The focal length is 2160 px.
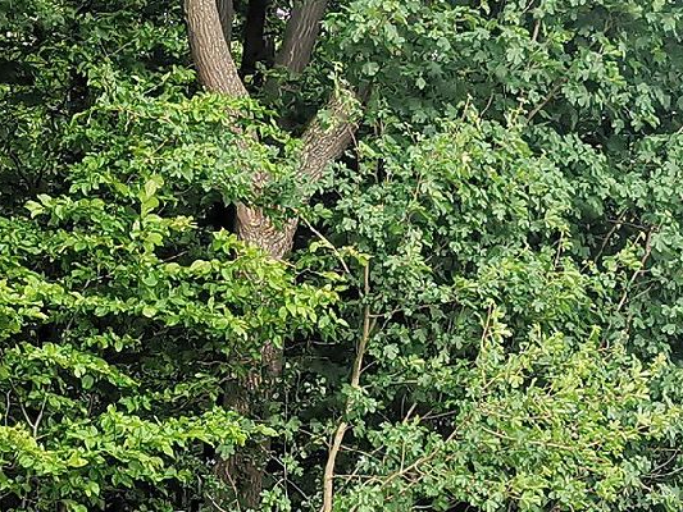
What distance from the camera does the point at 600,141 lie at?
11.7m

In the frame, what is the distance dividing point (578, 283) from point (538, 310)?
0.22 m

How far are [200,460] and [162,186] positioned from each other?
5.26 ft

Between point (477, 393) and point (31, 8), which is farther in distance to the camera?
point (31, 8)

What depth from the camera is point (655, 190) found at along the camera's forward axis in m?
10.8

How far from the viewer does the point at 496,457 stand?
9.68 metres

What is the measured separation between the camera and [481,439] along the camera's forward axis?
961cm

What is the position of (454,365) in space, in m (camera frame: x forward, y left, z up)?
(10.24, -0.53, -0.52)

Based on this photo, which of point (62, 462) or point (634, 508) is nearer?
point (62, 462)

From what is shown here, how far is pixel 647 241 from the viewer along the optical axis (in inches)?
428

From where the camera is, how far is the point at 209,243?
10.5m

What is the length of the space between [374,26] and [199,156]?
1.19m

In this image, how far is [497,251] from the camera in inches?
402

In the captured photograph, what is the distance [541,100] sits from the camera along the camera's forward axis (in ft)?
35.4

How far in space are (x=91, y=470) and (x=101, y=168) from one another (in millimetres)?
1427

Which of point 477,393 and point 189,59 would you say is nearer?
point 477,393

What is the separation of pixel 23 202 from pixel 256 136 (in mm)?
1241

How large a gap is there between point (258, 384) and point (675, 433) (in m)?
2.10

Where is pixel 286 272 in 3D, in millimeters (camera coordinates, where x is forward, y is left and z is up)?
(9951, 255, -74)

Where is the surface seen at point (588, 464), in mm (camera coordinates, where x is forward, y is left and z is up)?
(9517, -1083, -913)

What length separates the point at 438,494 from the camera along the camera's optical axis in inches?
383
